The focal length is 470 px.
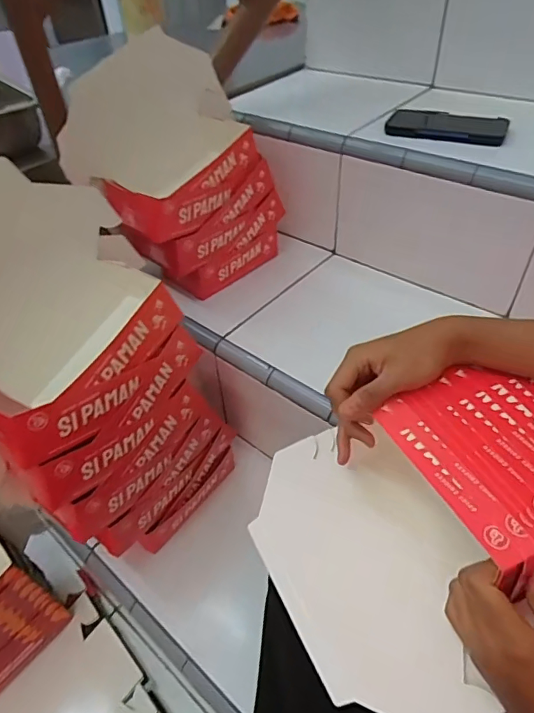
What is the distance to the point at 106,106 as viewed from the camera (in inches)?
25.78

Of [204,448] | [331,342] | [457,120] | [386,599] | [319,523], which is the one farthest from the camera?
[331,342]

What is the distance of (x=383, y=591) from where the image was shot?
0.430 m

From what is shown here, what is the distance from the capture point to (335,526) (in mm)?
474

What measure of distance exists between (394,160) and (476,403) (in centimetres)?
40.1

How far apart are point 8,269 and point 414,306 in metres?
0.580

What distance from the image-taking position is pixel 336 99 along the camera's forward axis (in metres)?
0.900

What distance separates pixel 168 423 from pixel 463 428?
0.323 metres

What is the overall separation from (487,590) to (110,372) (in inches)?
14.57

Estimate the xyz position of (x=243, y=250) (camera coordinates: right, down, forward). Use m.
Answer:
(-0.038, -0.168, 0.740)

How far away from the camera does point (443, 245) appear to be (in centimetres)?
69.7

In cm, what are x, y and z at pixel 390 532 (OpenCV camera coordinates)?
(12.4, 17.6, 46.8)

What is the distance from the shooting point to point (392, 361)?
42.6 centimetres

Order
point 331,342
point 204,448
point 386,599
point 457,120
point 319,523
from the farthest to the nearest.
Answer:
1. point 331,342
2. point 457,120
3. point 204,448
4. point 319,523
5. point 386,599

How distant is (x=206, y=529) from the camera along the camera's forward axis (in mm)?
677

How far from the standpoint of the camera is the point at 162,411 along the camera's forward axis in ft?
1.765

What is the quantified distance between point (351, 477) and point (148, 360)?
25.1 cm

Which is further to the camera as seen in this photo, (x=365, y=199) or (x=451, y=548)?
(x=365, y=199)

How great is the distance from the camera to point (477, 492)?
36.0 centimetres

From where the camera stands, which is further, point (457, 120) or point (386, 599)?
point (457, 120)

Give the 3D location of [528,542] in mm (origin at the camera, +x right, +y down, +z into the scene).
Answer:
(186, 132, 332)

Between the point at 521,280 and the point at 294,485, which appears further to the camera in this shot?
the point at 521,280

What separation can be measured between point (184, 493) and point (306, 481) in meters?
0.210
